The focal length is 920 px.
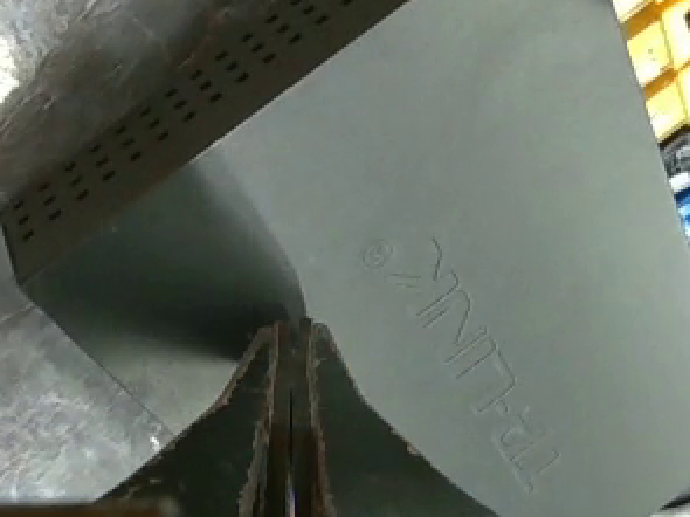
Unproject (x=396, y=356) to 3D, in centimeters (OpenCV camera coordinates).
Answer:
(0.9, 1.7, 16.5)

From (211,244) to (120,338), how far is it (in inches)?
0.79

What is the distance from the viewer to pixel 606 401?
0.201 m

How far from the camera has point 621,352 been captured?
0.639 ft

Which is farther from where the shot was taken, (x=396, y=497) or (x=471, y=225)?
(x=471, y=225)

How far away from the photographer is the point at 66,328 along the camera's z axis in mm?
133

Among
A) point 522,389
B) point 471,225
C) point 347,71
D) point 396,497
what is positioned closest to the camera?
point 396,497

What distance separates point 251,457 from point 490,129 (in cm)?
7.8

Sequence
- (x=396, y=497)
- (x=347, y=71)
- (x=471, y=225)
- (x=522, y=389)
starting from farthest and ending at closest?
(x=522, y=389) > (x=471, y=225) > (x=347, y=71) > (x=396, y=497)

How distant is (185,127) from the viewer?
0.135m

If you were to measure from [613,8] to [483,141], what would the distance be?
0.098ft

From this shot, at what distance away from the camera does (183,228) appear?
0.439ft

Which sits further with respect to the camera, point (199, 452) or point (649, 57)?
point (649, 57)

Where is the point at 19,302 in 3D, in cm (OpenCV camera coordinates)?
(-5.5, 0.8, 15.3)

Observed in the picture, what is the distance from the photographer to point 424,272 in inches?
6.26

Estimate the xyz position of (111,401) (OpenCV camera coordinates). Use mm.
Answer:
(-44, 27, 171)

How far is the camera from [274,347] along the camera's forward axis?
0.134 m

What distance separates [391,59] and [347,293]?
0.040 meters

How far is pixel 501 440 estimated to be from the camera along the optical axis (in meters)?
0.191

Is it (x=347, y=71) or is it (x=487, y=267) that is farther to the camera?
(x=487, y=267)

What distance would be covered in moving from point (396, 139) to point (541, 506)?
0.105m

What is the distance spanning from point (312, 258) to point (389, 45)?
0.117 feet

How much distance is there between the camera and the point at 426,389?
173 mm
